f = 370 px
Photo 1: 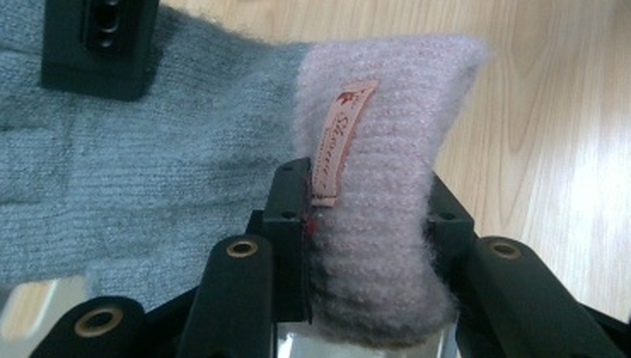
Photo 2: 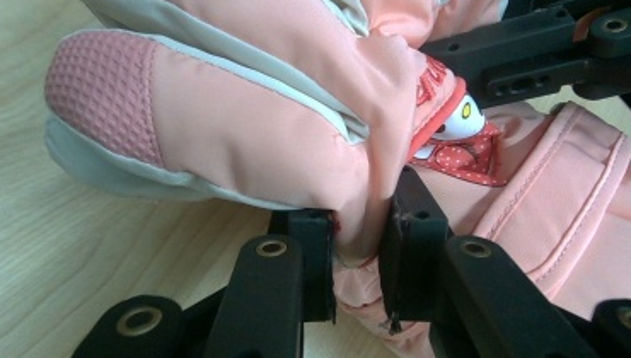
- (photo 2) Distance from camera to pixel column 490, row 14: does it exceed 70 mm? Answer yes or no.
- yes
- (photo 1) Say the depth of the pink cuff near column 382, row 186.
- Around 82 mm.
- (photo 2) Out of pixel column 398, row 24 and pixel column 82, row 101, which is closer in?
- pixel column 82, row 101
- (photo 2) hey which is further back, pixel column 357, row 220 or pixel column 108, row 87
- That's pixel column 357, row 220.
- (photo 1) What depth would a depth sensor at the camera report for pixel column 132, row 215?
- About 104 mm from the camera.
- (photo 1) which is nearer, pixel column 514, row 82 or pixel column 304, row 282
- Pixel column 304, row 282, by the look of it.
